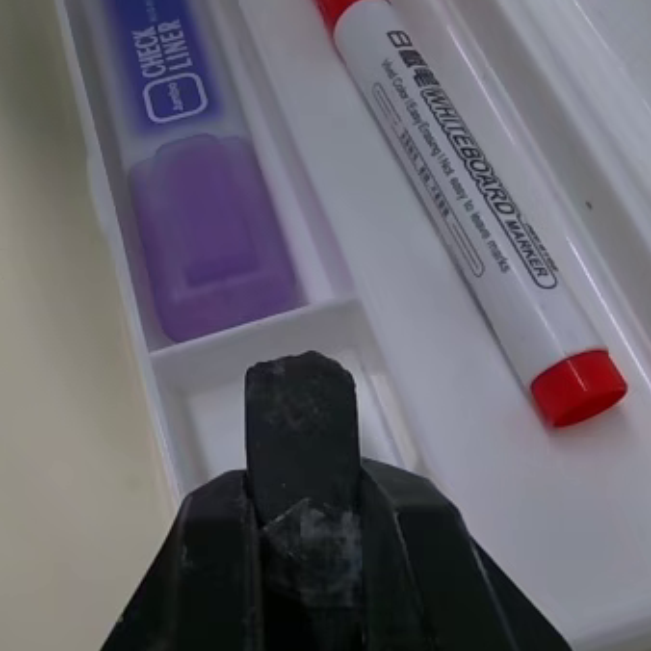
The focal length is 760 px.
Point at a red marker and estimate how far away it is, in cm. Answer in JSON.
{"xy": [553, 347], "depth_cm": 12.4}
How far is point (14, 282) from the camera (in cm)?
15.6
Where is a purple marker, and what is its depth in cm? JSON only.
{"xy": [220, 266], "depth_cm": 13.9}
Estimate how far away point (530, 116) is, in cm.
15.5
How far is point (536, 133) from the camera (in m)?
0.153
